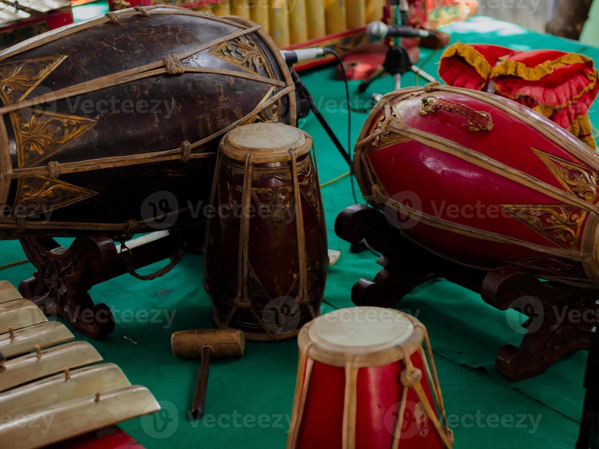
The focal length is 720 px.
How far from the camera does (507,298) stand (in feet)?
6.50

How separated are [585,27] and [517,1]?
2.49 ft

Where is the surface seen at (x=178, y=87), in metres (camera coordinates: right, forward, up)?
(-0.37, 2.20, 0.42)

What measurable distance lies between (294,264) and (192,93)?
2.03ft

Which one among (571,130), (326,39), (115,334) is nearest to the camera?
(115,334)

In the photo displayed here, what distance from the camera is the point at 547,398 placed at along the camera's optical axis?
6.56 feet

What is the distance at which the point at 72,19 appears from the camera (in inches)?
141

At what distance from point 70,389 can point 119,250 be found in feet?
3.95

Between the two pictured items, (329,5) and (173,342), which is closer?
(173,342)

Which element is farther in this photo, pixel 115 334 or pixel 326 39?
pixel 326 39

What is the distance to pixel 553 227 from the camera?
1.93 meters

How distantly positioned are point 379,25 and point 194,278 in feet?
5.48

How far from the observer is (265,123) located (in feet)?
7.52

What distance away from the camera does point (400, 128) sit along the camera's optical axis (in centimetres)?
217

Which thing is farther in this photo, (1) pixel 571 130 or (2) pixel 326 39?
(2) pixel 326 39

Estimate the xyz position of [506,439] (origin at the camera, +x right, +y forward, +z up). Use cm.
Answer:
(54, 187, -56)

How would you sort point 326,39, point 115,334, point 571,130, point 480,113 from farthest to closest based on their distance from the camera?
point 326,39 → point 571,130 → point 115,334 → point 480,113

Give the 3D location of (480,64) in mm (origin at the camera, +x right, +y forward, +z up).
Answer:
(819, 3222, 724)

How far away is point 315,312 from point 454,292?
1.76ft

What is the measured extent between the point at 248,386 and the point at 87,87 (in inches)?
38.9

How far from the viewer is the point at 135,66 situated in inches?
85.1

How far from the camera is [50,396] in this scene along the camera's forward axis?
4.72ft

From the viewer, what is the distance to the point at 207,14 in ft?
8.14
